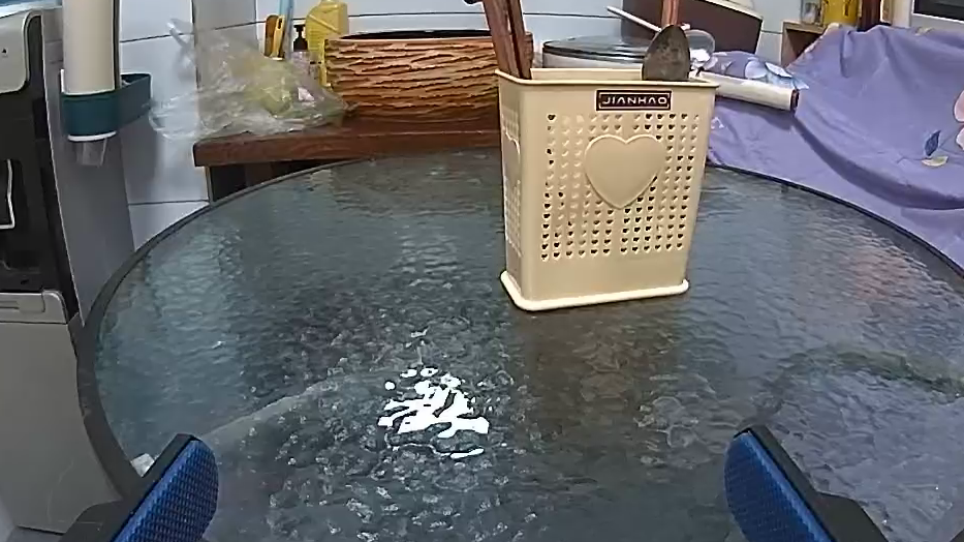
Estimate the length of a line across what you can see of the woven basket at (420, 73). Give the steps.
Physical size ≈ 13.9 cm
Opposite edges: (410, 32), (411, 116)
Size in pixels = √((411 − 410)² + (116 − 32)²) = 84 px
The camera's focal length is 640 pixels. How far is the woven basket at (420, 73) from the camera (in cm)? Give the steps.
Depth = focal length × physical size ÷ size in pixels = 640 × 13.9 ÷ 84 = 105.9 cm
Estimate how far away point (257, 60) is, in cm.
103.9
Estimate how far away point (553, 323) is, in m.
0.426
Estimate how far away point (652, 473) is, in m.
0.283
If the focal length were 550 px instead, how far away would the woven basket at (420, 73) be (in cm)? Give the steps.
Depth = focal length × physical size ÷ size in pixels = 550 × 13.9 ÷ 84 = 91.0 cm
